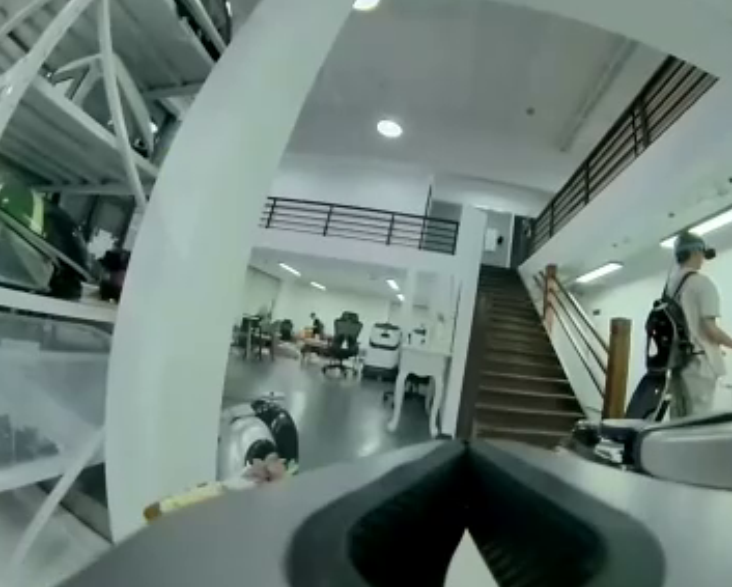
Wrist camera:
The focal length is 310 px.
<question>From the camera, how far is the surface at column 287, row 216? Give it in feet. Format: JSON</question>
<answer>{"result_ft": 24}</answer>
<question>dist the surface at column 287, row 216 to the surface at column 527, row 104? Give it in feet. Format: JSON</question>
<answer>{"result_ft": 19}</answer>
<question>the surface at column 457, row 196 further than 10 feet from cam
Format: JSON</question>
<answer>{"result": true}</answer>
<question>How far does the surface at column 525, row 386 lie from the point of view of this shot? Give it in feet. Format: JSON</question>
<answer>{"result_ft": 10}</answer>
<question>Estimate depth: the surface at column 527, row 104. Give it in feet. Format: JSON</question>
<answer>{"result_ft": 17}</answer>
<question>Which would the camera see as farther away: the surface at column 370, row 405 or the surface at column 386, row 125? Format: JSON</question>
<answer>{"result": "surface at column 386, row 125"}</answer>
